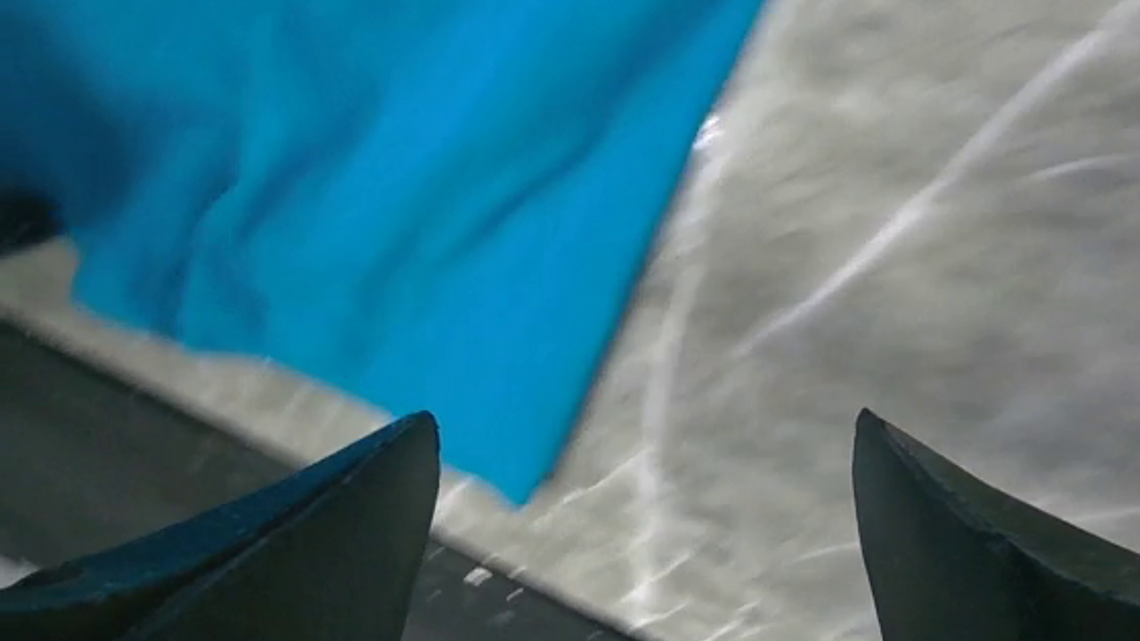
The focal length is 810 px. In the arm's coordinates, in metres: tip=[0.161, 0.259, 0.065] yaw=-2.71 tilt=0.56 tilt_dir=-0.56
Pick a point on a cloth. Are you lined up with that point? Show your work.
Cloth: at (356, 111)
Where the gripper would land: (723, 327)
Gap right in the picture ≈ -0.091 m
Gap up in the picture ≈ 0.049 m
Picture right, in the arm's axes = (cos(yaw), sin(yaw)) = (cos(-2.71), sin(-2.71)) = (-0.908, -0.418)
Picture up, in the arm's axes = (-sin(yaw), cos(yaw)) = (0.418, -0.908)
Move = gap right · picture right + gap up · picture up = -0.091 · (-0.908, -0.418) + 0.049 · (0.418, -0.908) = (0.103, -0.006) m
Goal = tip + move = (0.161, 0.259) + (0.103, -0.006) = (0.264, 0.253) m
Distance to move = √(0.103² + (-0.006)²) = 0.103 m
Lined up (within 0.02 m)? 0.103 ≥ 0.02, so no
